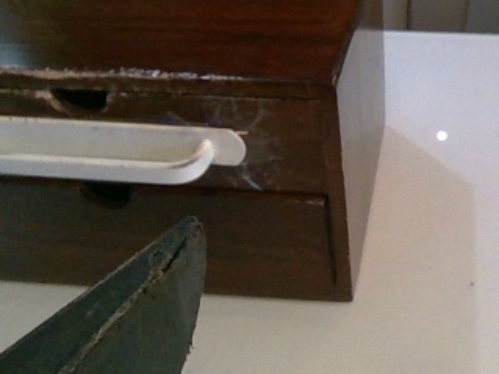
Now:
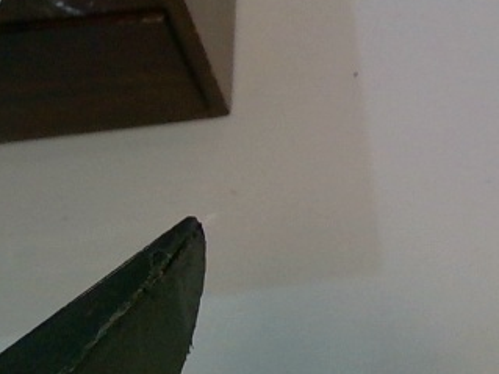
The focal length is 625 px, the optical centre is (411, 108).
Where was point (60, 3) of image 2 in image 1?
[246, 177]
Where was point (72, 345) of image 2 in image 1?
on the gripper
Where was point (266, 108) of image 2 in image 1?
[384, 301]
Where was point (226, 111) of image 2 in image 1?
[350, 298]
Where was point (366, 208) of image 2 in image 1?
out of view
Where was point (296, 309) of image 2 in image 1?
out of view
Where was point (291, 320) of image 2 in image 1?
out of view
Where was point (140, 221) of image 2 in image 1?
out of view
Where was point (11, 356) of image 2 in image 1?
on the gripper
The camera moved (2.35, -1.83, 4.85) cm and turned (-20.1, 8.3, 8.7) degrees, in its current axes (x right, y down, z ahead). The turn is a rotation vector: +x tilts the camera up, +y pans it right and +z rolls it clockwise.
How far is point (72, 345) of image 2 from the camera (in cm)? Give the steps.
Match in image 1: it moves with the camera, so can't triangulate
Estimated depth ≈ 7.0 cm
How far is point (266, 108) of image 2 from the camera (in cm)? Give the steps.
Match in image 1: (384, 301)
Lens distortion: small
Corrected for the turn = (384, 301) rotated by (20.1, -8.3, -8.7) degrees = (307, 86)
Parallax in x = 307 − 266 = 41 px
Pixels from centre = 307 − 411 = -104 px
Depth = (focal length × move right − pixels from centre × move ahead) ÷ parallax = (625 × 2.35 − (-104) × 4.85) ÷ 41 = (1468.75 − (-504.4)) ÷ 41 = 1973.15 ÷ 41 = 48.1 cm
